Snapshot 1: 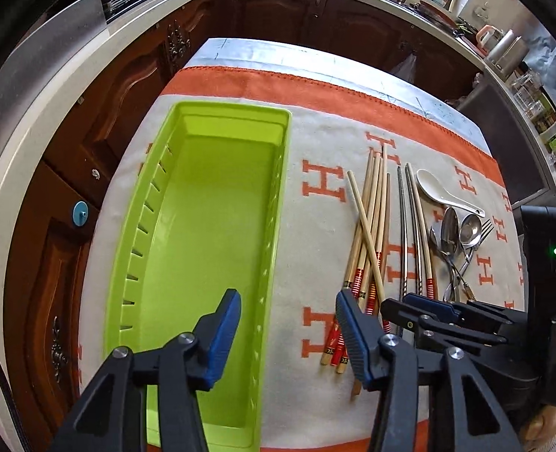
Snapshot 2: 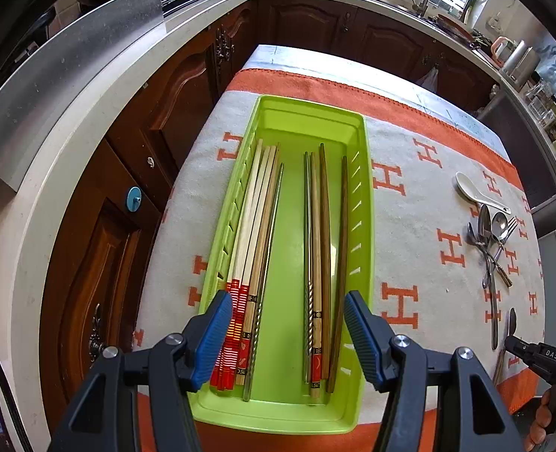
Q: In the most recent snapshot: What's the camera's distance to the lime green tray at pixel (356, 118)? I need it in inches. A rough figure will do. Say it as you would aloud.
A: nine inches
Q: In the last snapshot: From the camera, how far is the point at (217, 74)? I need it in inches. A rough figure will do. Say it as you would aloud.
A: nineteen inches
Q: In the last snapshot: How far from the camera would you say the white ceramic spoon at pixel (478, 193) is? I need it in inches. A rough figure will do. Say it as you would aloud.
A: ten inches
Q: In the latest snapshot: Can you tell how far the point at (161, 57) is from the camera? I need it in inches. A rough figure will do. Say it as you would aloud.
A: nine inches
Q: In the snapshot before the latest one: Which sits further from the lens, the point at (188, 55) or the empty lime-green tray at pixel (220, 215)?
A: the point at (188, 55)
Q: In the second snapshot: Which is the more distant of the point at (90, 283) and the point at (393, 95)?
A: the point at (393, 95)
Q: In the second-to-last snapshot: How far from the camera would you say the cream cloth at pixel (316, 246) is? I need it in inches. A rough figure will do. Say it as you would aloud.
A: eight inches
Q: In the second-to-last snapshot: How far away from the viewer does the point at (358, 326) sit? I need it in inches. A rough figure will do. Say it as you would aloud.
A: three inches
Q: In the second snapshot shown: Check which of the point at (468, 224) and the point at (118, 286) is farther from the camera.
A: the point at (118, 286)
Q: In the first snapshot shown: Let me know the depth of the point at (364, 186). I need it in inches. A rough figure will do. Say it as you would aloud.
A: nine inches
